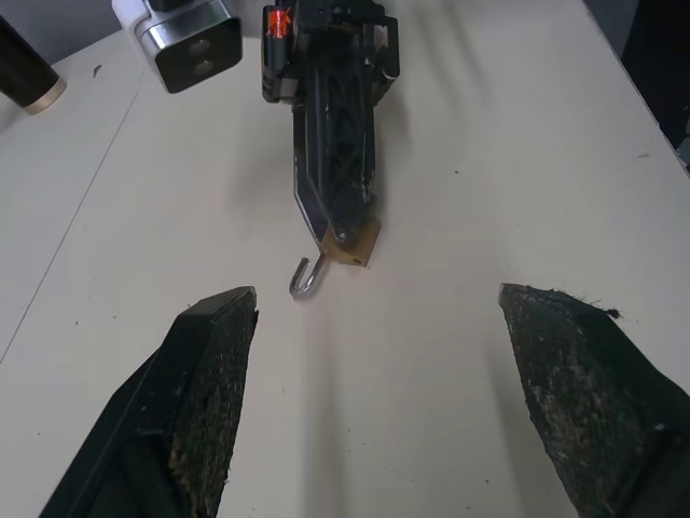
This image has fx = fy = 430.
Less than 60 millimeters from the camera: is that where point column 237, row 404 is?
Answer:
no
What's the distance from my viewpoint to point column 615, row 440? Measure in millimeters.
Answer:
Somewhere near 62 millimeters.
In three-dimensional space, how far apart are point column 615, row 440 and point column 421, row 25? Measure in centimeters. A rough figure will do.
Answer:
Best guess: 29 centimeters.
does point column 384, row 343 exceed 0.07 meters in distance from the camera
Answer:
yes
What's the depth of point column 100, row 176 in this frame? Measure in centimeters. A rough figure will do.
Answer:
About 39 centimeters from the camera.
